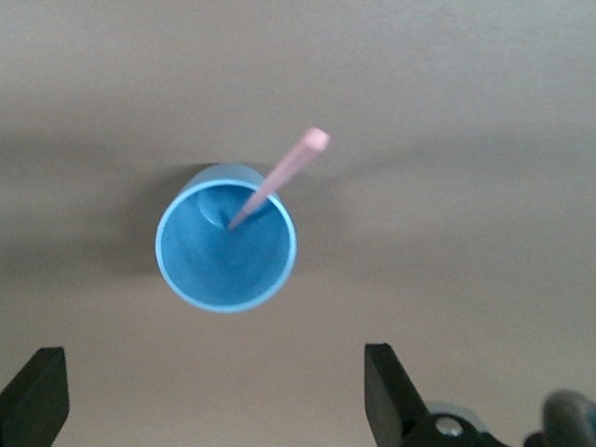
| the pale pink chopstick camera distance | 30 centimeters |
| planar gripper move to the pale pink chopstick | 3 centimeters to the right, 4 centimeters up |
| jaw tip to the blue cup distance | 17 centimeters |
